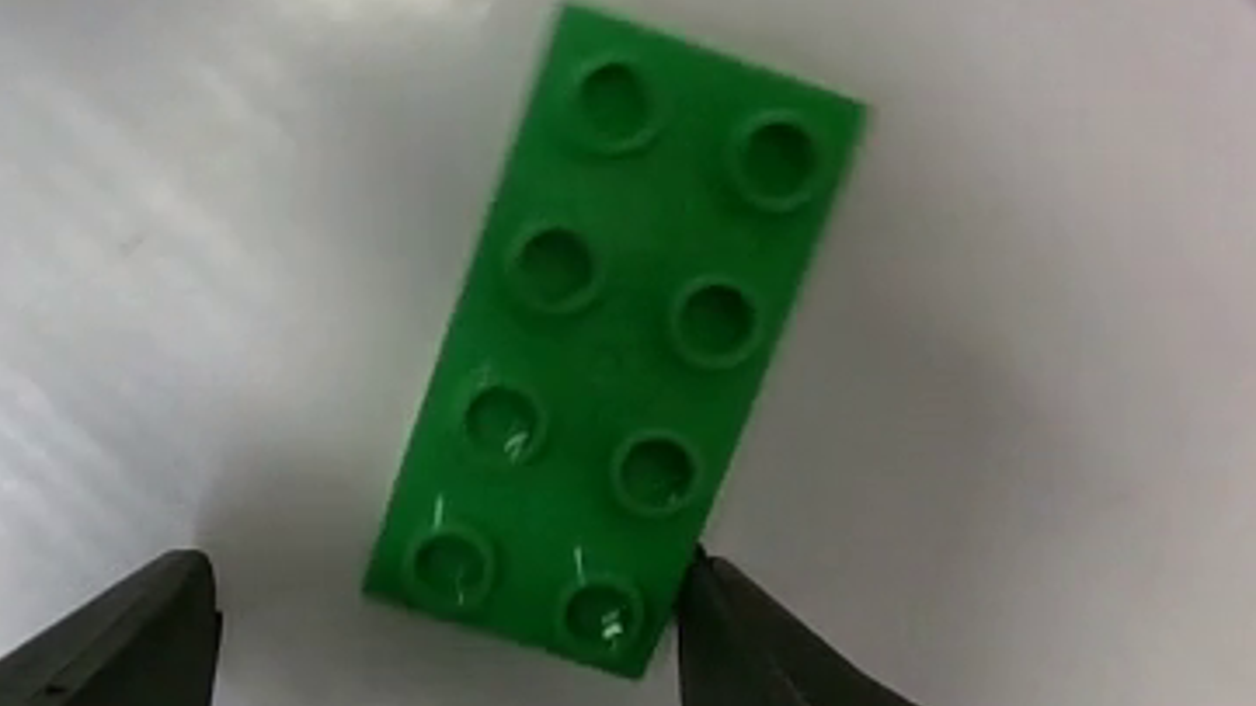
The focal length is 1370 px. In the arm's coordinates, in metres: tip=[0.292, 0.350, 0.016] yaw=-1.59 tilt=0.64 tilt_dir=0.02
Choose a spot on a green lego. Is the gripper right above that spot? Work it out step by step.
Green lego: pixel (676, 172)
Where the gripper would land: (440, 589)
Error right in the picture ≈ 0.023 m
Error up in the picture ≈ 0.045 m
Picture right, in the arm's axes = (cos(yaw), sin(yaw)) = (cos(-1.59), sin(-1.59)) = (-0.019, -1.000)
Picture up, in the arm's axes = (-sin(yaw), cos(yaw)) = (1.000, -0.019)
Move = error right × picture right + error up × picture up = 0.023 × (-0.019, -1.000) + 0.045 × (1.000, -0.019) = (0.045, -0.024) m
Target = tip + move = (0.292, 0.350) + (0.045, -0.024) = (0.337, 0.326) m
Distance to move = √(0.045² + (-0.024)²) = 0.051 m
Lined up (within 0.02 m)? 0.051 ≥ 0.02, so no
